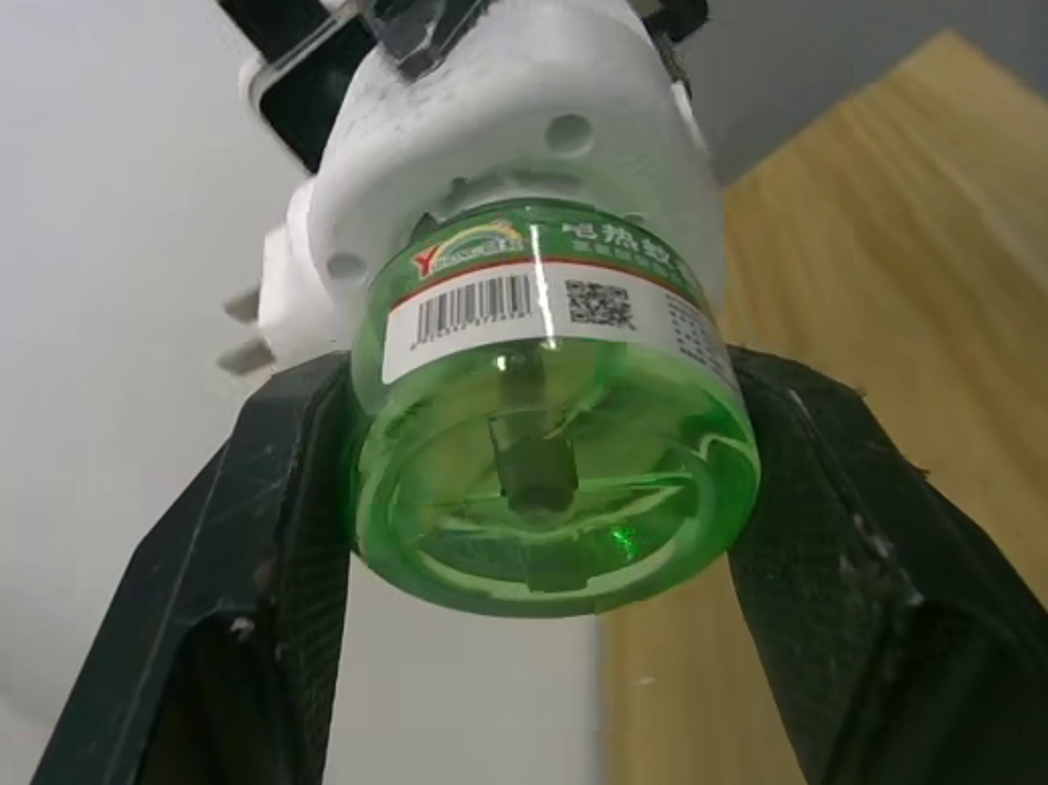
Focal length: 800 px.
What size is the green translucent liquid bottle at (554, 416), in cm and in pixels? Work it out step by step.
Real size ≈ 4.4 cm
Endpoints: (554, 203), (554, 616)
Size in pixels = 616 - 203 = 413 px
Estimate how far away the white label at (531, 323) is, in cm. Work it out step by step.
Real size ≈ 3.2 cm
Endpoints: (390, 321), (715, 326)
Size in pixels = √((715 - 390)² + (326 - 321)²) = 325 px
Distance = focal length × real size / size in pixels = 800 × 3.2 / 325 = 7.9 cm
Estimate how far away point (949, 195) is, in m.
0.425
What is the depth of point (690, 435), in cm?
7.3
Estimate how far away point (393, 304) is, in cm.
8.3
